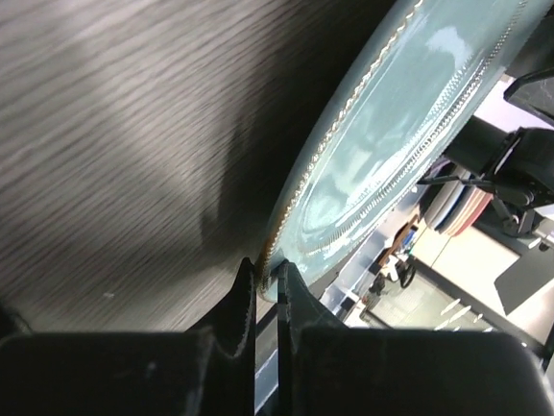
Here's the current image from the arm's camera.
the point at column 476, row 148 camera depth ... 45.3 centimeters
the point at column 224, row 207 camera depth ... 12.0 centimeters
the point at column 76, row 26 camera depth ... 5.2 centimeters
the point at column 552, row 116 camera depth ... 22.7 centimeters
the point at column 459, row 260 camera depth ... 417.9 centimeters
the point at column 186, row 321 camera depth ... 15.2 centimeters
